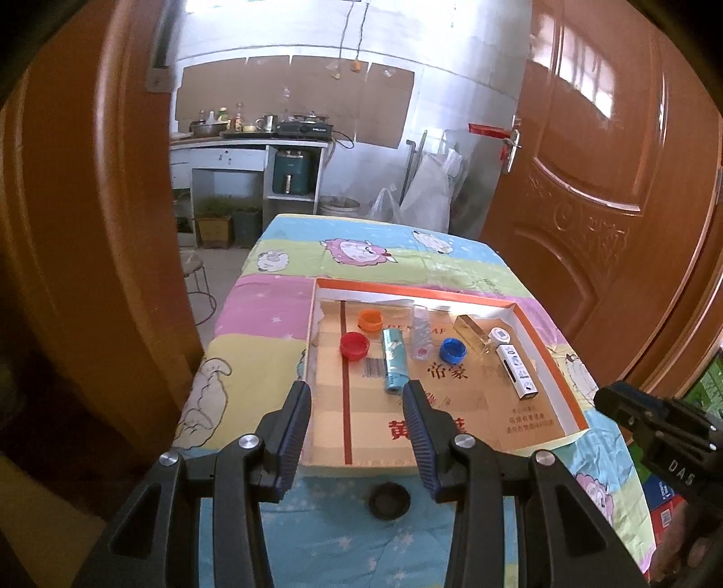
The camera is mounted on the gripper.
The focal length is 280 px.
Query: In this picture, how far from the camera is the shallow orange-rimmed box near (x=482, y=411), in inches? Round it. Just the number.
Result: 10
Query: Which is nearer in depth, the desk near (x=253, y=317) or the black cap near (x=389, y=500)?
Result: black cap
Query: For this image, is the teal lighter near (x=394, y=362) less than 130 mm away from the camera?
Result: no
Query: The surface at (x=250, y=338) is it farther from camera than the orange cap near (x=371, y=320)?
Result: no
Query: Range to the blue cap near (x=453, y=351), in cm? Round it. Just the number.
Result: 31
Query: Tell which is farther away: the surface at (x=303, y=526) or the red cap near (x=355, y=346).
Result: red cap near (x=355, y=346)
